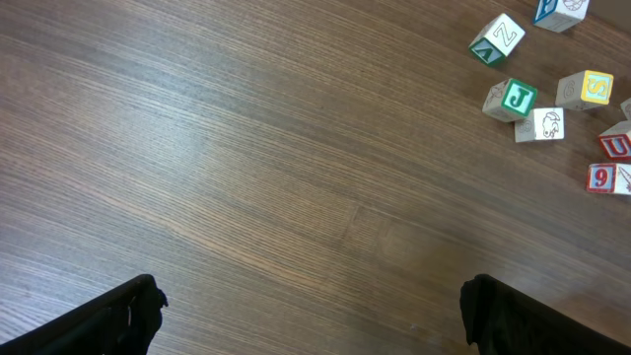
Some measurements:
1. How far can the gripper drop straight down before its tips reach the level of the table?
Roughly 22.6 cm
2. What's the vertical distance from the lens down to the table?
Roughly 32.1 cm
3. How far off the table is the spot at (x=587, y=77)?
Roughly 3.2 cm
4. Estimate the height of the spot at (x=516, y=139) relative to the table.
Roughly 0.0 cm
